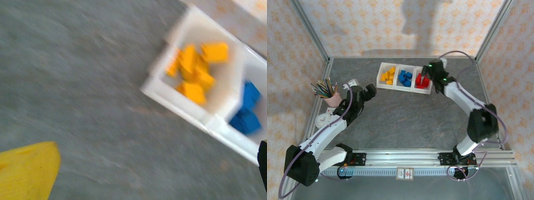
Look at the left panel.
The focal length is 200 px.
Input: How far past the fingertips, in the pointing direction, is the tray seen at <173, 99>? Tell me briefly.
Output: 18cm forward.
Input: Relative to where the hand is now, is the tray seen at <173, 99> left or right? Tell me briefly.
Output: Confirmed: right.
